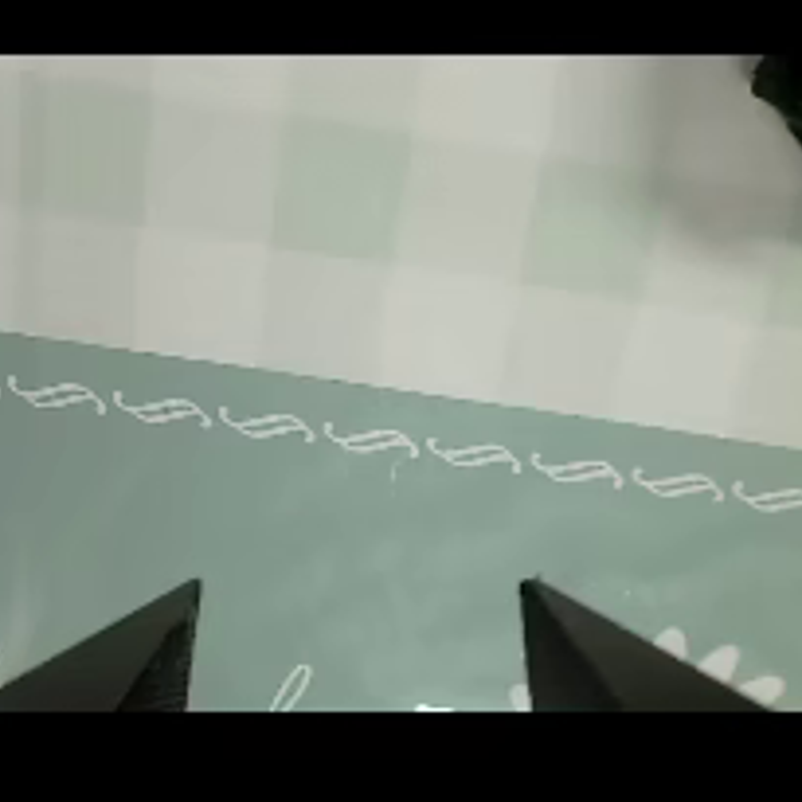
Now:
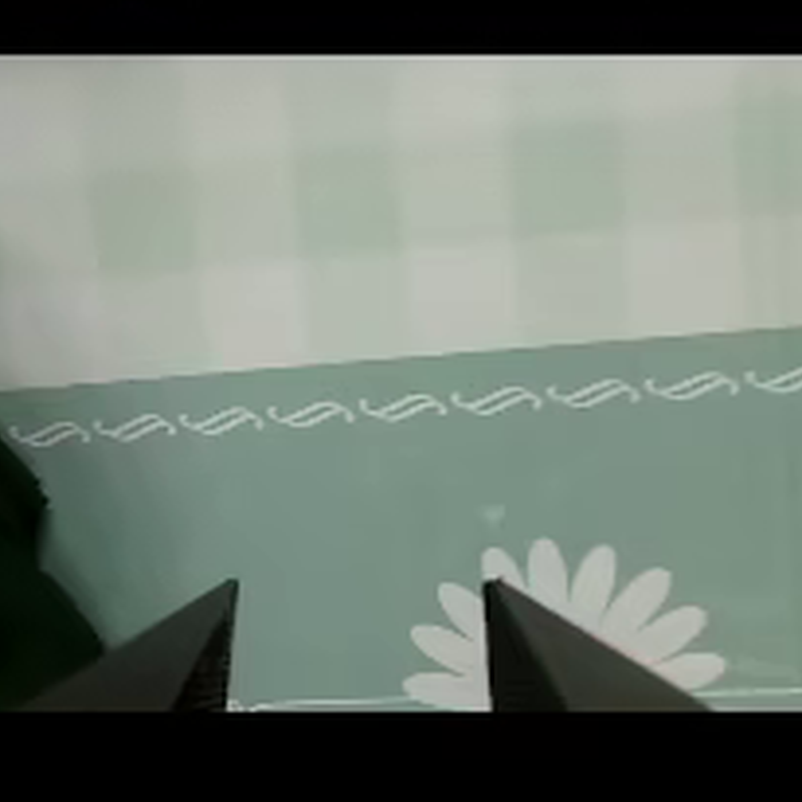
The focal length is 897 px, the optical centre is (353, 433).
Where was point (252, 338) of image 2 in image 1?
[428, 356]
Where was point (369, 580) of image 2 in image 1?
[487, 632]
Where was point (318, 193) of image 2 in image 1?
[551, 209]
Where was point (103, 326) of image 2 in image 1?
[253, 303]
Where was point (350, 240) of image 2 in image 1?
[571, 272]
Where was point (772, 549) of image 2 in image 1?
out of view
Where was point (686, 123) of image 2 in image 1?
out of view
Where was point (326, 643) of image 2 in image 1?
[425, 683]
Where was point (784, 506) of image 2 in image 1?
out of view
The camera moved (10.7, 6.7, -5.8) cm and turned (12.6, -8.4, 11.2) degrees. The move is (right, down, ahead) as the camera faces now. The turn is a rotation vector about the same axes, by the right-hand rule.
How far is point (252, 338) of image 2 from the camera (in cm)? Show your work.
In image 1: (428, 356)
Lens distortion: small
Corrected for the turn = (428, 356) rotated by (-12.6, 8.4, -11.2) degrees = (566, 527)
Disparity in x = 566 − 252 = 314 px
Pixels from centre = 566 − 353 = 213 px
Depth = (focal length × move right − pixels from centre × move ahead) ÷ disparity = (897 × 10.7 − 213 × (-5.8)) ÷ 314 = (9597.9 − (-1235.4)) ÷ 314 = 10833.3 ÷ 314 = 34.5 cm
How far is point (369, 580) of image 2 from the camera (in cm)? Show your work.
In image 1: (487, 632)
Lens distortion: small
Corrected for the turn = (487, 632) rotated by (-12.6, 8.4, -11.2) degrees = (703, 816)
Disparity in x = 703 − 369 = 334 px
Pixels from centre = 703 − 353 = 350 px
Depth = (focal length × move right − pixels from centre × move ahead) ÷ disparity = (897 × 10.7 − 350 × (-5.8)) ÷ 334 = (9597.9 − (-2030)) ÷ 334 = 11627.9 ÷ 334 = 34.8 cm
